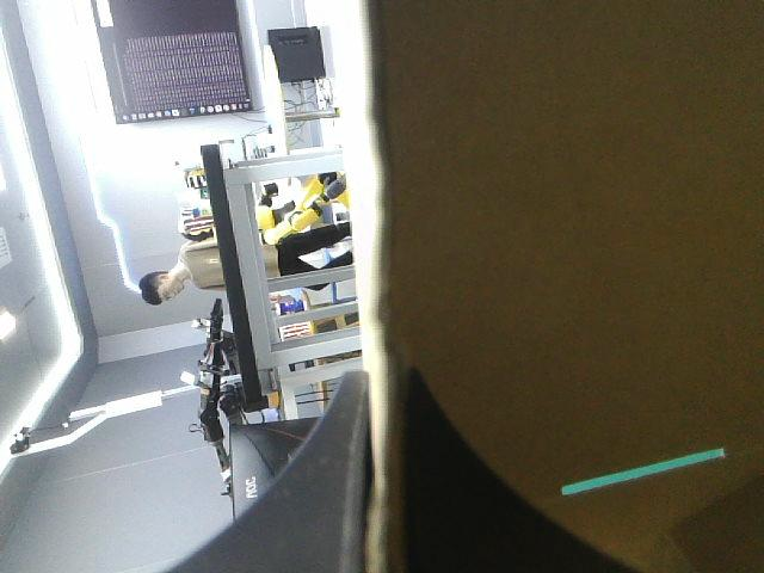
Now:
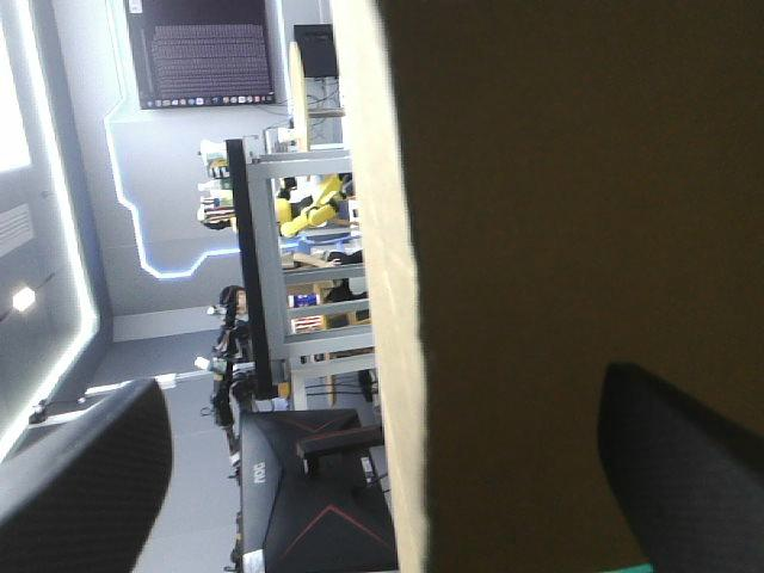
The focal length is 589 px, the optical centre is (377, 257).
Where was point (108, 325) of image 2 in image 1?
[92, 346]
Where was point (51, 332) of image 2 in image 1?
[33, 357]
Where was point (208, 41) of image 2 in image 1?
[181, 52]
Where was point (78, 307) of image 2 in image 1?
[59, 330]
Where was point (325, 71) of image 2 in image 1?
[301, 74]
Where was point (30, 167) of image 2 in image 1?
[5, 189]
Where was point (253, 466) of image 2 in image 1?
[245, 481]
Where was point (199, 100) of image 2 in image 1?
[176, 112]
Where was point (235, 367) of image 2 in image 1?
[223, 379]
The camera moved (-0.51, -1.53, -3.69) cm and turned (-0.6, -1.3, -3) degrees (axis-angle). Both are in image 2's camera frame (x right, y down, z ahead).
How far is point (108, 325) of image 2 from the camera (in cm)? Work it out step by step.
In image 1: (92, 346)
Lens distortion: small
Without the rotation = (92, 346) rotated by (0.6, 1.3, 3) degrees = (105, 324)
Parallax in x = 105 - 108 = -3 px, too small to triangulate
Depth by eye ≈ 479.8 cm
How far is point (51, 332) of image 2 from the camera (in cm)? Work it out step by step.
In image 1: (33, 357)
Lens distortion: small
Without the rotation = (33, 357) rotated by (0.6, 1.3, 3) degrees = (47, 332)
Parallax in x = 47 - 51 = -4 px, too small to triangulate
Depth by eye ≈ 419.9 cm
